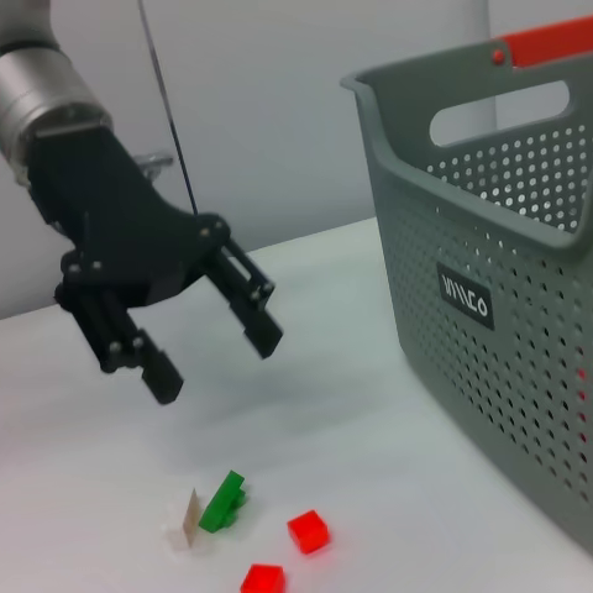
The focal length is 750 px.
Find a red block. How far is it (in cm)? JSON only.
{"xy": [308, 530], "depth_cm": 37.8}
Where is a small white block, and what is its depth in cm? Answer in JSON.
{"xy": [184, 512], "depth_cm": 41.2}
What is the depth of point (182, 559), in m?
0.39
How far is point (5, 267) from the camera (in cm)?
76.6
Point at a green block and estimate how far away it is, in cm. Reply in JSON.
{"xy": [220, 512], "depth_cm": 40.5}
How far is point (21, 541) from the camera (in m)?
0.43
